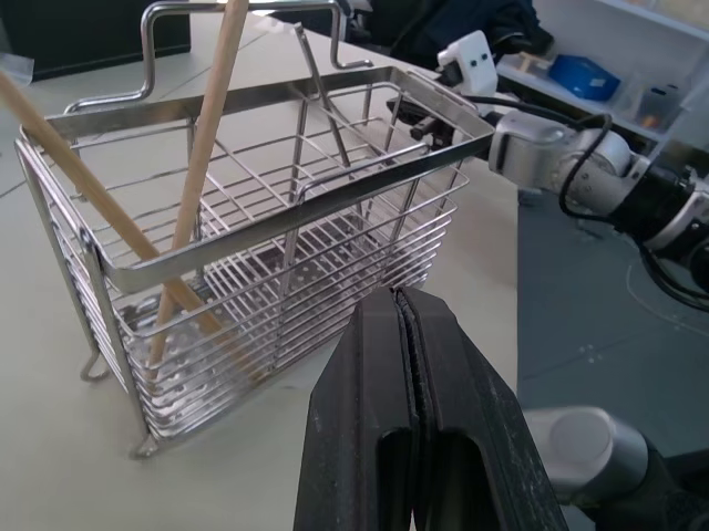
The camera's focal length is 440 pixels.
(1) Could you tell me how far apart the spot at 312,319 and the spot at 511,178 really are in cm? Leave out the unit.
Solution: 24
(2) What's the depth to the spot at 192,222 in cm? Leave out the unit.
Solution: 19
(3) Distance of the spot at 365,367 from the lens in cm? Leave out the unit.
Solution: 7
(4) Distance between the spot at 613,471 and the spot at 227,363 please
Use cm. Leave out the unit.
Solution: 35
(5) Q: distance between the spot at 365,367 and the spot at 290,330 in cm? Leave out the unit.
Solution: 19
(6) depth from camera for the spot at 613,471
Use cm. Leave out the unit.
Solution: 38
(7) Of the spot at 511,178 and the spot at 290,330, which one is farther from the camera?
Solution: spot at 511,178
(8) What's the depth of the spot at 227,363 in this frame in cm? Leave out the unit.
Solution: 24
